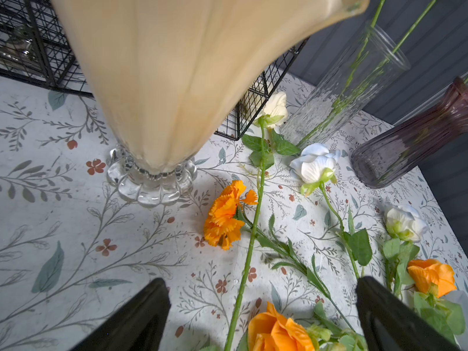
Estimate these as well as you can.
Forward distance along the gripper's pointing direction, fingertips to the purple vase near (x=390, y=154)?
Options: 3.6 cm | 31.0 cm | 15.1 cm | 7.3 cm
31.0 cm
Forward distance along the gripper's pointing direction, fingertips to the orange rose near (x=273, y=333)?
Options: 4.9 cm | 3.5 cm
3.5 cm
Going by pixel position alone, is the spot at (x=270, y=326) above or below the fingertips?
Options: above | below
below
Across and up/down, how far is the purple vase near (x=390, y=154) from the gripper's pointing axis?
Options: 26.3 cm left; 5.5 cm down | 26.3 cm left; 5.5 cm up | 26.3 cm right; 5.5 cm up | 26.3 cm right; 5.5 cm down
26.3 cm right; 5.5 cm down
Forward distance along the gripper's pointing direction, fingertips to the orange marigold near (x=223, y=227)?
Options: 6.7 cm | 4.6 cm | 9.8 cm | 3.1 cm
9.8 cm
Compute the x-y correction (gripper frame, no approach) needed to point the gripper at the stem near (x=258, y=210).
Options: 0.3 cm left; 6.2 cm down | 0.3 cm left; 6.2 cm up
0.3 cm left; 6.2 cm down
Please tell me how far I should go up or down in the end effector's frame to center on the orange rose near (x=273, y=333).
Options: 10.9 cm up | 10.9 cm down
10.9 cm down
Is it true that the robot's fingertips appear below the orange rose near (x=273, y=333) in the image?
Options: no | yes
no
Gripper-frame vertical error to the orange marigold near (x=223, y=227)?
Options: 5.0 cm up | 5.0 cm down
5.0 cm down
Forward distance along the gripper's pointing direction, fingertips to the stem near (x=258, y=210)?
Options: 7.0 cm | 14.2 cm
14.2 cm
